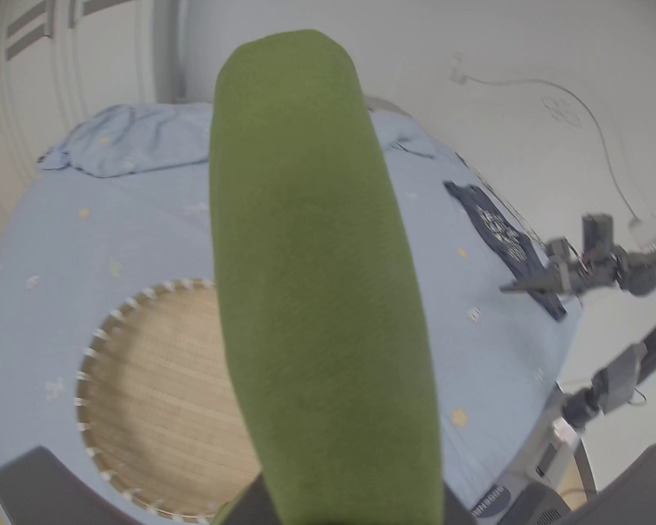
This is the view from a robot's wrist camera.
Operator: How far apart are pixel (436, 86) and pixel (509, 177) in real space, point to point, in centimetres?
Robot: Around 77.7 cm.
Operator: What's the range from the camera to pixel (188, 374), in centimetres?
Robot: Around 25.4 cm.
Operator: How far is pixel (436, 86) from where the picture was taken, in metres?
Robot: Around 1.117 m.
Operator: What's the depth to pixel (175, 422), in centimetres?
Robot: Around 20.6 cm.
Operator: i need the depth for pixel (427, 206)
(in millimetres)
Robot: Around 664 mm.
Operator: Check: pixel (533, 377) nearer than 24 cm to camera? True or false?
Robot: False.
